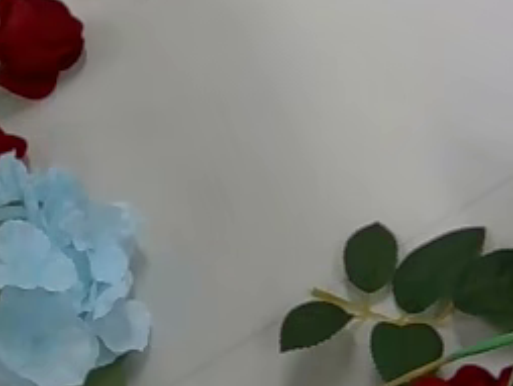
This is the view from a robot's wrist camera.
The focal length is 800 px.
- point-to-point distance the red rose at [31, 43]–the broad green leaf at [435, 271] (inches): 13.7
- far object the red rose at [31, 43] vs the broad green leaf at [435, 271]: red rose
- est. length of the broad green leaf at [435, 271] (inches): 1.9
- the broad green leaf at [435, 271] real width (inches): 1.1
